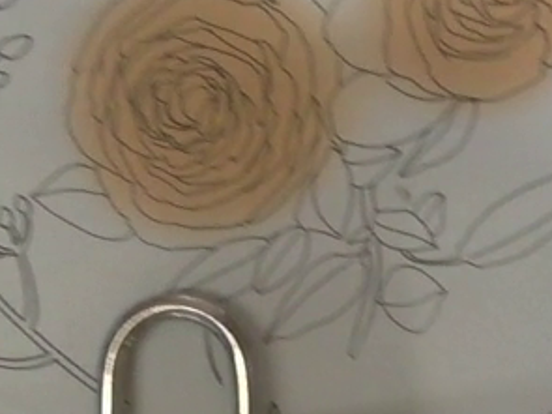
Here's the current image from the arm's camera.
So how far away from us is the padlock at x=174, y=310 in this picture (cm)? 10.7 centimetres
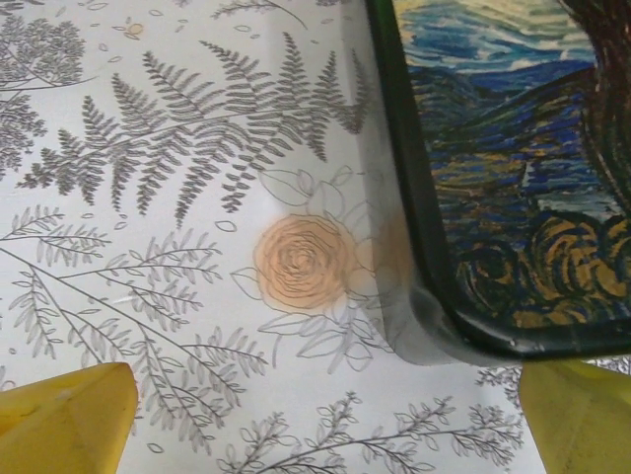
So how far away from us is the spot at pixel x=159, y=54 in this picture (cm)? 19.6 centimetres
